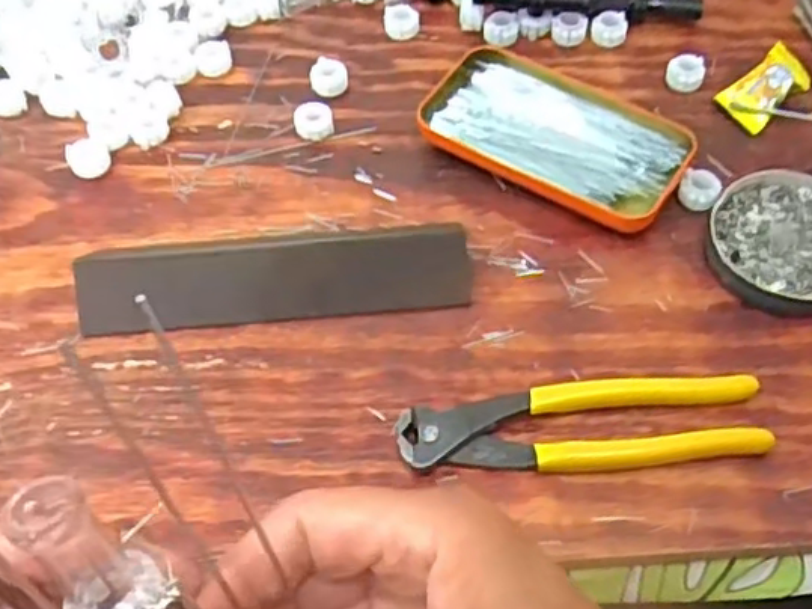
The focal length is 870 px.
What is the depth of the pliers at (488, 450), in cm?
40.3
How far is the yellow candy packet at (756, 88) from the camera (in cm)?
50.9
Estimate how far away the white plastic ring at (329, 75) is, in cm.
52.3
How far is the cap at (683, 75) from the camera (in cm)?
52.0
